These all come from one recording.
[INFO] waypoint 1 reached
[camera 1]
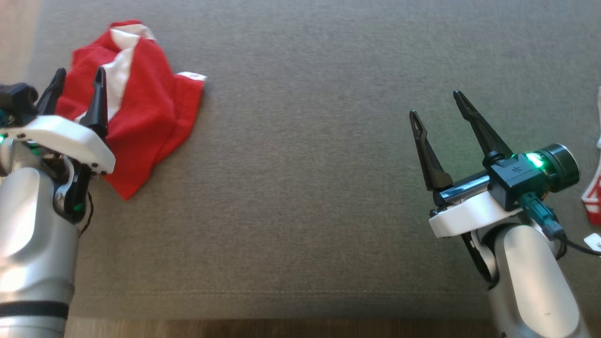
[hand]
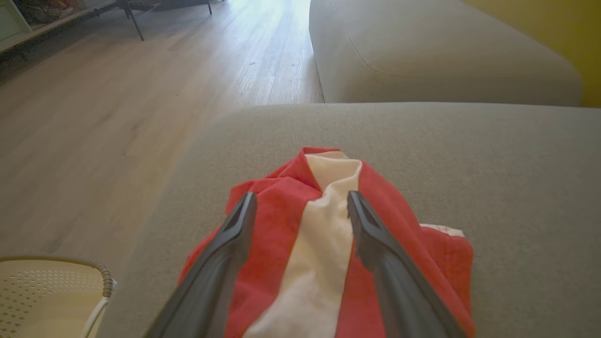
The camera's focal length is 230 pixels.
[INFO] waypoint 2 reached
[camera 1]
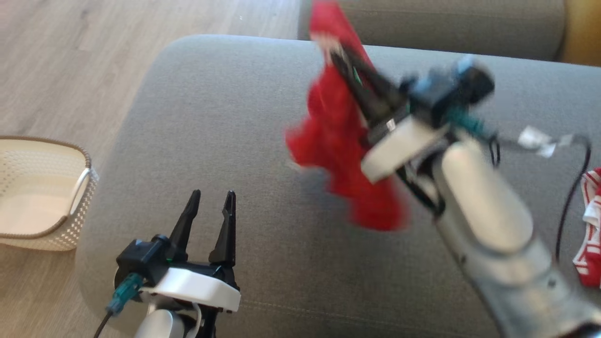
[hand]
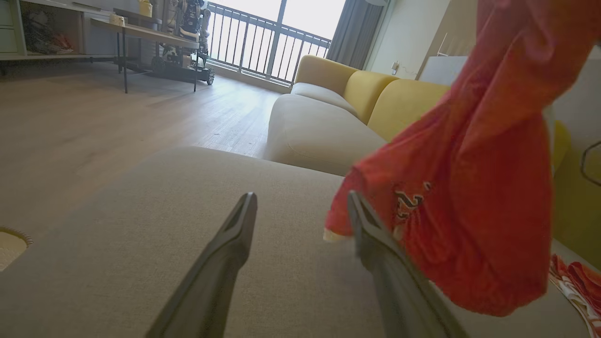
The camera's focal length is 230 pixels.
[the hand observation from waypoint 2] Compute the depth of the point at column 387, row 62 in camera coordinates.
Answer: Roughly 243.6 centimetres
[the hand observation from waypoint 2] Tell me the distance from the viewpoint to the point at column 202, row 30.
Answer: Roughly 244.6 centimetres
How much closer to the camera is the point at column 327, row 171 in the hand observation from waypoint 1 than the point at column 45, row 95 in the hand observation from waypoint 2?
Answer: 115.8 centimetres
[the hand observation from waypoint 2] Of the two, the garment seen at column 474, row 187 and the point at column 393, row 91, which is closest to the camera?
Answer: The garment seen at column 474, row 187
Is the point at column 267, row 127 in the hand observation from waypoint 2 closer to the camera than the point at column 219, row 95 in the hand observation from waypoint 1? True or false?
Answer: False
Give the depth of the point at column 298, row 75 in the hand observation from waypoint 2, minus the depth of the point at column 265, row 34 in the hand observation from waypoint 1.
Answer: 118.7 centimetres
